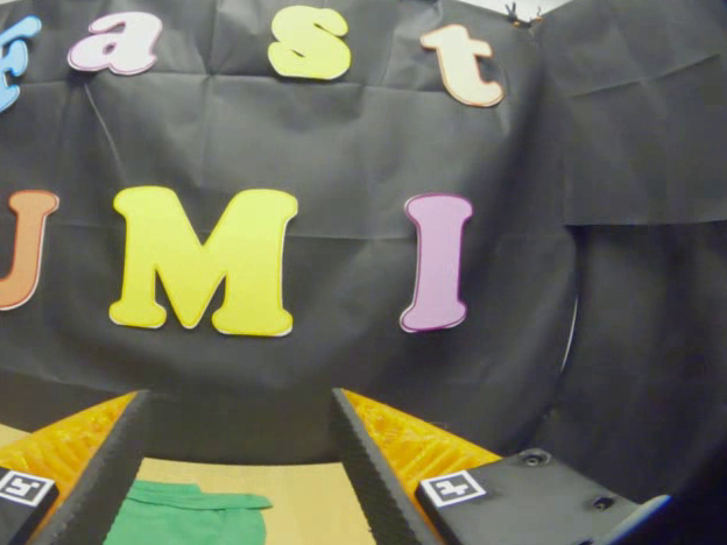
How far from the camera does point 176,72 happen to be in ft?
2.058

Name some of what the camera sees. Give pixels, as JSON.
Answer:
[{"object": "shirt", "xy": [185, 540]}]

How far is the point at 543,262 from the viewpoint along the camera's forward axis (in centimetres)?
81.3

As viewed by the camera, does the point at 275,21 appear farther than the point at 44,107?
Yes

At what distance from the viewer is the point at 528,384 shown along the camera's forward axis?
2.729ft

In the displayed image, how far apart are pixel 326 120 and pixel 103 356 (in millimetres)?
717

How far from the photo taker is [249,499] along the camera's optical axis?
551mm

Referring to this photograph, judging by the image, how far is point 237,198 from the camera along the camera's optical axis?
0.650 m

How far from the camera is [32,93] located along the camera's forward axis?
1.604 ft

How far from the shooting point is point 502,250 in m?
0.789

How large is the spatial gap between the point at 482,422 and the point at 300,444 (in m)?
0.438

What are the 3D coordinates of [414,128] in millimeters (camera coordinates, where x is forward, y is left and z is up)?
(774, -131, 350)

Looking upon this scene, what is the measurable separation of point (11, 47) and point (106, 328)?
88.1 centimetres

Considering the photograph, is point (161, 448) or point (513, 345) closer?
point (161, 448)

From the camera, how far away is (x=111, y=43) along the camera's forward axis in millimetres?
561

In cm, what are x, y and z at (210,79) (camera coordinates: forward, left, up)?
(65.5, 30.3, 47.5)

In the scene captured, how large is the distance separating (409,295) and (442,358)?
0.177 m
